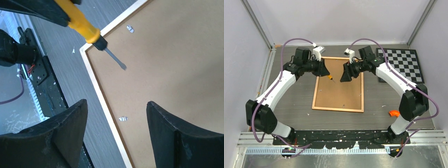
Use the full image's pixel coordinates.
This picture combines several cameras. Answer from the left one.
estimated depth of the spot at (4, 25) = 64 cm
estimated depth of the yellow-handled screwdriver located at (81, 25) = 14 cm
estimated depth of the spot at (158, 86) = 29 cm
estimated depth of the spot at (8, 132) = 61 cm
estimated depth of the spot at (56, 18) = 13 cm
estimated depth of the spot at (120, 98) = 34 cm
